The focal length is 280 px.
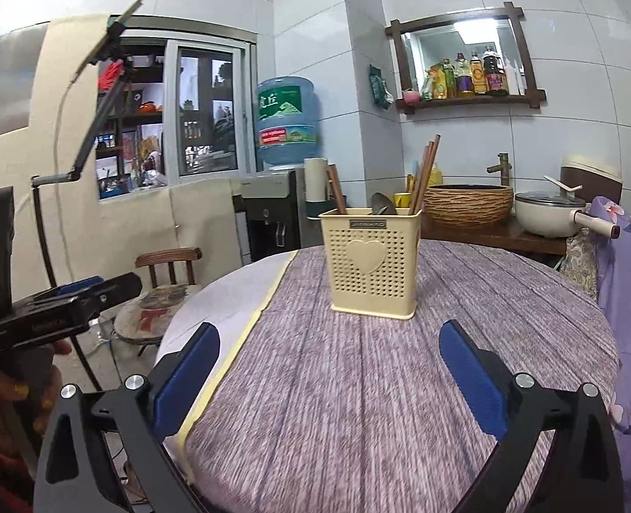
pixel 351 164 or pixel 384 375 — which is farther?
pixel 351 164

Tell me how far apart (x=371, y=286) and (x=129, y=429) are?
36.7 cm

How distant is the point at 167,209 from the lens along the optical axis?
970 mm

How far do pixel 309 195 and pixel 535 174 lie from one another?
1.02m

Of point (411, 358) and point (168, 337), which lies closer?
point (411, 358)

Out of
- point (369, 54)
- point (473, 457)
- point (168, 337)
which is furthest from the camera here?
point (369, 54)

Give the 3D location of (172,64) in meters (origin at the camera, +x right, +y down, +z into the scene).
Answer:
(-0.632, -0.813, 0.848)

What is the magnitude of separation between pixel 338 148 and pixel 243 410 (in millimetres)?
1098

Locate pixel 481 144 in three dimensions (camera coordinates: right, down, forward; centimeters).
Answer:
(77.4, -51.9, 103.6)

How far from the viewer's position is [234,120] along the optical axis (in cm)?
116.6

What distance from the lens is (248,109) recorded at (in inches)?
46.89

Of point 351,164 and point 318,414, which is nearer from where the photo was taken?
point 318,414

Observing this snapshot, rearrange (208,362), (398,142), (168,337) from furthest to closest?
(398,142)
(168,337)
(208,362)

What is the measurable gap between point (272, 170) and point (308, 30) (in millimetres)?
769

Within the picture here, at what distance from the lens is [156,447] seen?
1.81 inches

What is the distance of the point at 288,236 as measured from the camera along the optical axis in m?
1.09

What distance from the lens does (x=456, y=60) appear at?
0.92 m

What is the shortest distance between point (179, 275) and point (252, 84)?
970mm

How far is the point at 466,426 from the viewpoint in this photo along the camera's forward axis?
18.2cm

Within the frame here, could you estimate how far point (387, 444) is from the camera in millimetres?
187

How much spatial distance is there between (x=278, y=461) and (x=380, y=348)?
193 millimetres

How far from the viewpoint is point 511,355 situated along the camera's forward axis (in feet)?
0.83

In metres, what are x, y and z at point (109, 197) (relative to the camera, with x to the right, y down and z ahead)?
(-0.785, -0.211, 0.806)
